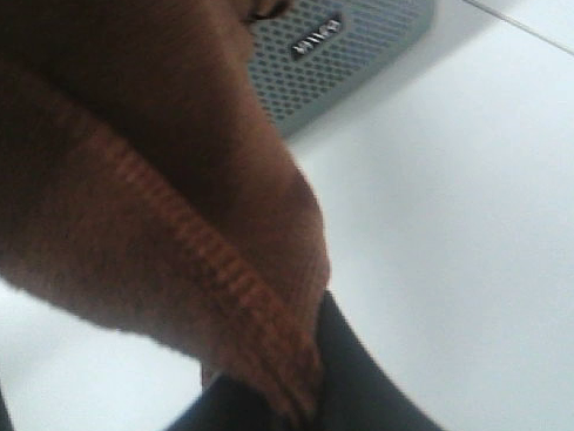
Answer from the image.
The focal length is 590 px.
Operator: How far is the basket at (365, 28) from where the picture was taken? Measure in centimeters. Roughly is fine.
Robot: About 52 cm.
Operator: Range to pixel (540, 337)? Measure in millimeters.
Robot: About 416 mm.
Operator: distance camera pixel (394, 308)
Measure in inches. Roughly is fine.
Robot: About 18 in.
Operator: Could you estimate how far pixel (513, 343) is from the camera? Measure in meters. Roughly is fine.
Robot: About 0.42 m.
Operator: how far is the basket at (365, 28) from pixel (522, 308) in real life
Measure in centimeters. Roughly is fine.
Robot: About 27 cm.
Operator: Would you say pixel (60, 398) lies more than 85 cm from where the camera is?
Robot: No.
